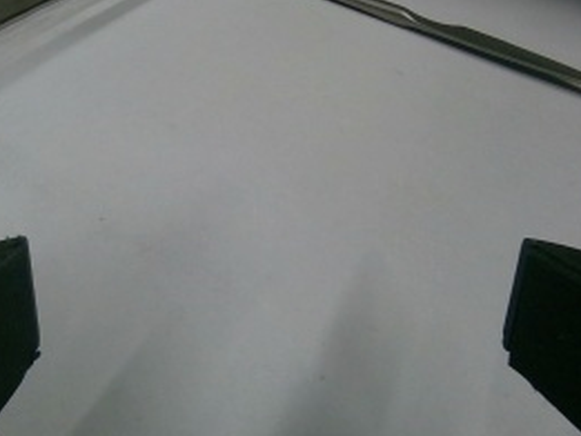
The Euclidean distance from the spot at pixel (x=23, y=405) to the knife near (x=444, y=30) measures 26.2 cm.
Comparing the spot at pixel (x=87, y=76) and the knife near (x=444, y=30), the more distant object is the knife near (x=444, y=30).
The spot at pixel (x=23, y=405) appears at a camera distance of 10.7 cm.
Along the camera's viewing axis, the spot at pixel (x=61, y=363) is 11.6 cm out.
Of the spot at pixel (x=381, y=145) and the spot at pixel (x=508, y=41), the one nearer the lens is the spot at pixel (x=381, y=145).
From where the picture was taken, the spot at pixel (x=56, y=330) is about 12.1 cm away.
In this image, the depth of the spot at pixel (x=181, y=74) is roughly 20.2 cm.
